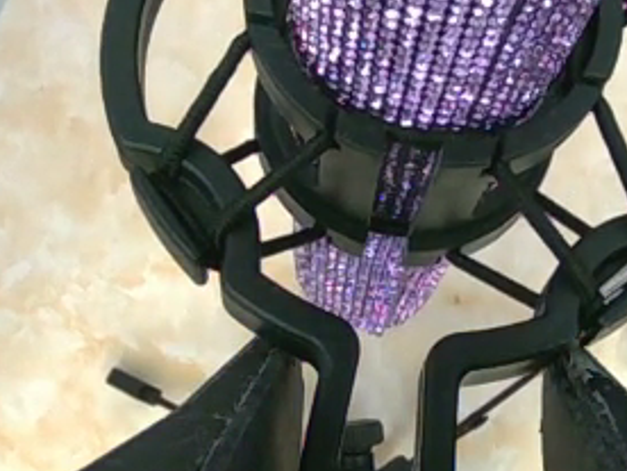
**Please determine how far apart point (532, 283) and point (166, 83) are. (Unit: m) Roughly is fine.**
0.19 metres

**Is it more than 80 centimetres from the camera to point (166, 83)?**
no

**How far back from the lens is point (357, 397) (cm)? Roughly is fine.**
42 centimetres

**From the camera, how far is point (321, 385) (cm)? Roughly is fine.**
12 centimetres

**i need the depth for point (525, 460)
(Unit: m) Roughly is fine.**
0.09 metres

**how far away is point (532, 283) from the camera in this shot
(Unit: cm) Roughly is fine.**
42 centimetres

